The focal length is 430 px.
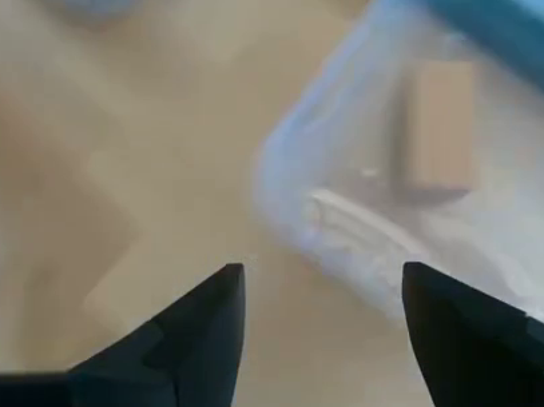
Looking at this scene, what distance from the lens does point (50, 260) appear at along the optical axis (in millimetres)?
229

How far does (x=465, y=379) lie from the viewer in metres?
0.08

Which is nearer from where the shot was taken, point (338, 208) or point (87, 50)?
point (338, 208)

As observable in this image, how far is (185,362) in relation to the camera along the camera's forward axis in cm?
6.2

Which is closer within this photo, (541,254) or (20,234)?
(541,254)

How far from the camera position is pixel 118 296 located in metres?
0.22

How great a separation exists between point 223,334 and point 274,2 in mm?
210

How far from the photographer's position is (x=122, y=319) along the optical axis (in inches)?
8.67

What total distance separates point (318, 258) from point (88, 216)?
4.86 inches

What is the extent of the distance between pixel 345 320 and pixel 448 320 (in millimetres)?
134

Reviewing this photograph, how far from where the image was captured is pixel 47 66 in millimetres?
249

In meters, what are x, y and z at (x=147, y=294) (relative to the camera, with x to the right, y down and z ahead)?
(-0.064, 0.047, 0.221)

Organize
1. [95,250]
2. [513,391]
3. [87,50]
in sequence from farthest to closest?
[87,50], [95,250], [513,391]

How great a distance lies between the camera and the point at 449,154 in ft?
0.63

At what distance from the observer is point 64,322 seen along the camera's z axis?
0.22 m

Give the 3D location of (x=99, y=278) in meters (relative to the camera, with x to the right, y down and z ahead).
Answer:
(-0.090, 0.039, 0.225)

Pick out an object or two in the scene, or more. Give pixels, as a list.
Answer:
- clear bin [480, 176]

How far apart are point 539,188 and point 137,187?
20.6 centimetres
